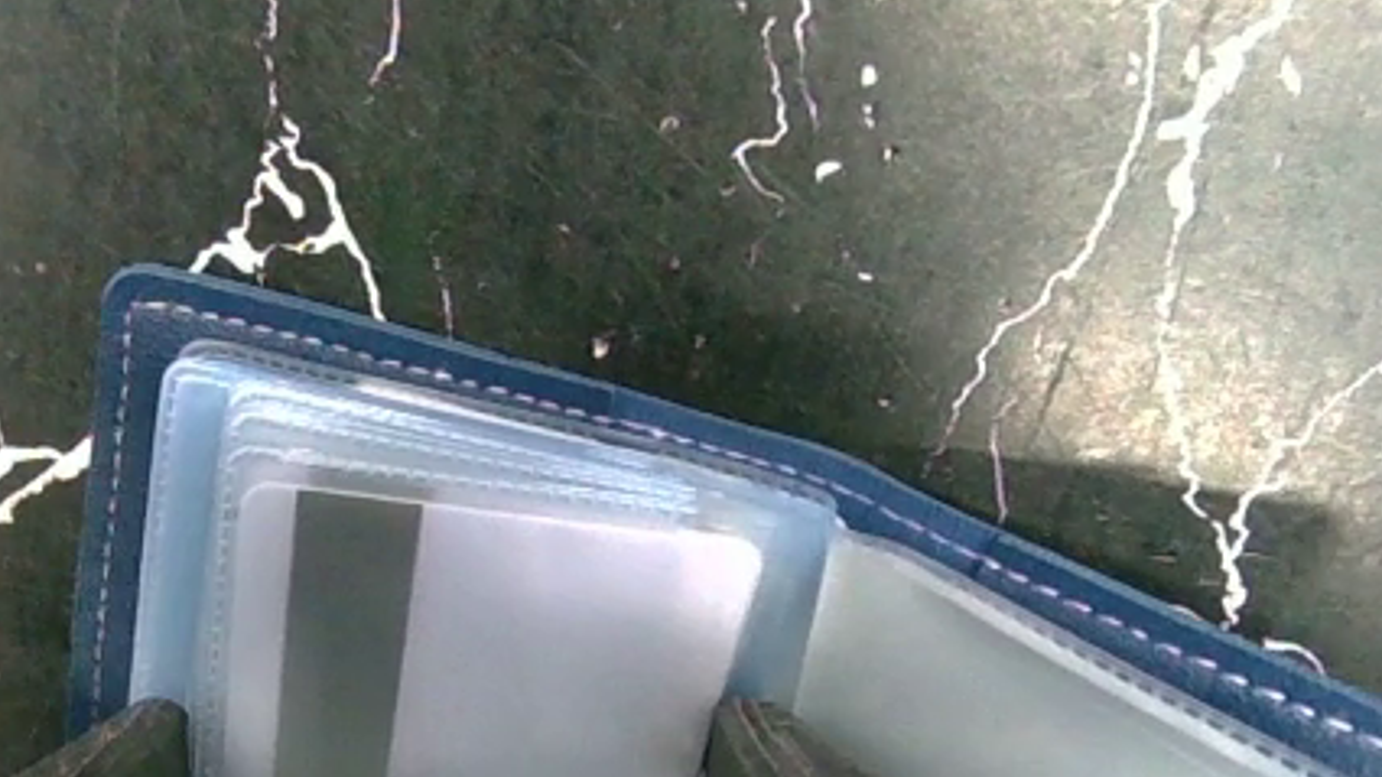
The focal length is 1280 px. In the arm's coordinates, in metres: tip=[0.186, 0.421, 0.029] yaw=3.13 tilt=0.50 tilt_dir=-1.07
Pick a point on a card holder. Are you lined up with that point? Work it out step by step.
Card holder: pixel (128, 342)
Going straight down, the gripper lands at: (450, 725)
Offset right in the picture: about -0.040 m
Offset up in the picture: about 0.041 m
Picture right, in the arm's axes = (cos(yaw), sin(yaw)) = (cos(3.13), sin(3.13)) = (-1.000, 0.012)
Picture up, in the arm's axes = (-sin(yaw), cos(yaw)) = (-0.012, -1.000)
Move = offset right * picture right + offset up * picture up = -0.040 * (-1.000, 0.012) + 0.041 * (-0.012, -1.000) = (0.040, -0.041) m
New position = tip + move = (0.186, 0.421) + (0.040, -0.041) = (0.226, 0.380) m
Distance to move = sqrt(0.040^2 + (-0.041)^2) = 0.057 m
Lined up (within 0.02 m)? 0.057 >= 0.02, so no
